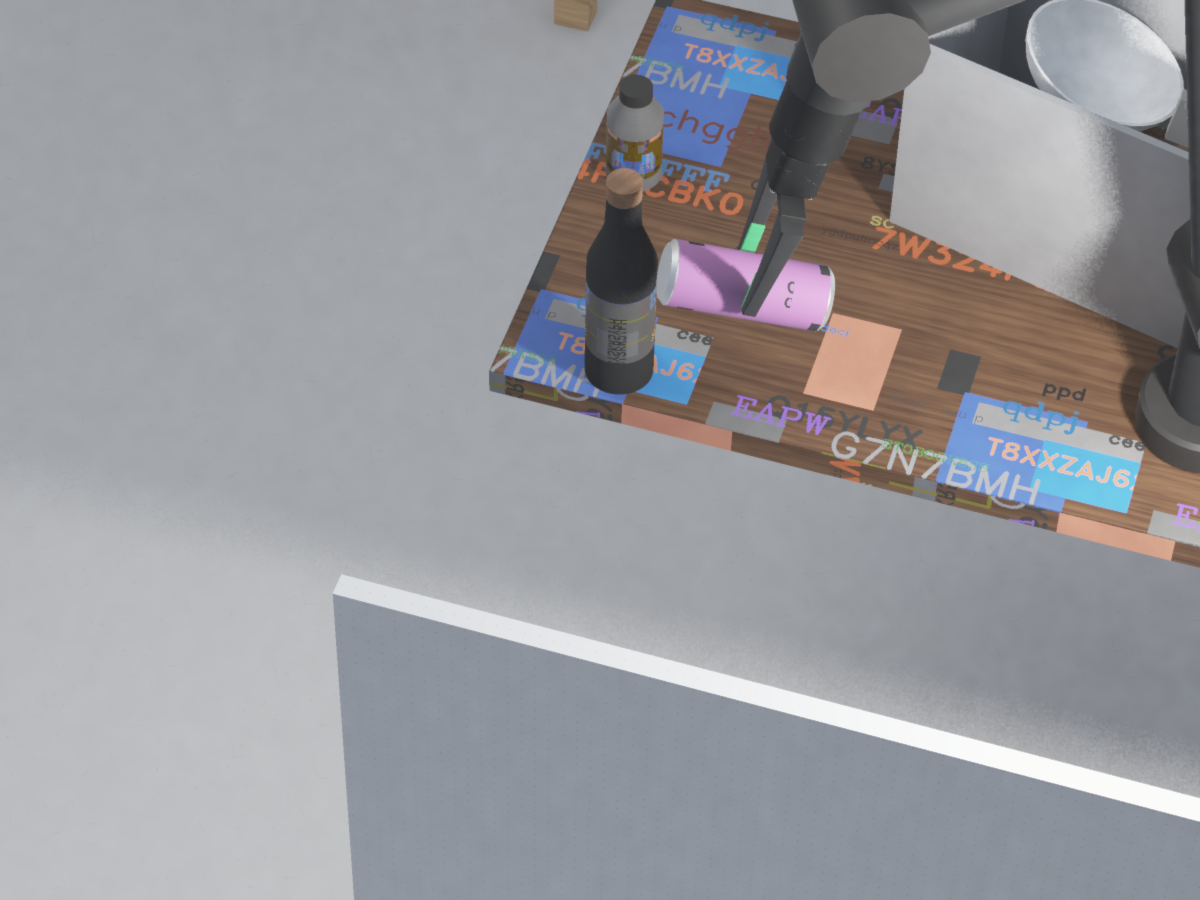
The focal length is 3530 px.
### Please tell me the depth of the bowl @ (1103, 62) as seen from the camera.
~3.11 meters

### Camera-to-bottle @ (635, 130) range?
~3.14 meters

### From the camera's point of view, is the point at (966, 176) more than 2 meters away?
Yep

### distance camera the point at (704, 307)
~2.77 meters

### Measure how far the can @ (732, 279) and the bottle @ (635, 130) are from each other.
~0.41 meters

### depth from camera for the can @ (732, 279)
~2.76 meters

